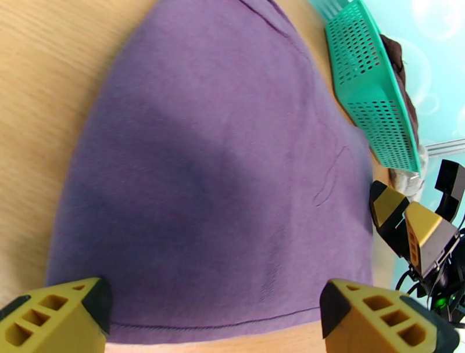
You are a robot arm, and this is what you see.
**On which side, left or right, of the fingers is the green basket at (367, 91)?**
right

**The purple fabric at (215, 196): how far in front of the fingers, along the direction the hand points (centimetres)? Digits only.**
5.7

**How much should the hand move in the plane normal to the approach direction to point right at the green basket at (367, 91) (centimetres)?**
19.7 to the right and 6.6 up

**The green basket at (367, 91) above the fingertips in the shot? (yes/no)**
yes

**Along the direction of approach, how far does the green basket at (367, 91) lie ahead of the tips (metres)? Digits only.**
0.229

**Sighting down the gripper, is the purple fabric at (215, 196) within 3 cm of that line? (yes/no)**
yes

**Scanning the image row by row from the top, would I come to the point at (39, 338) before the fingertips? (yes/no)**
no

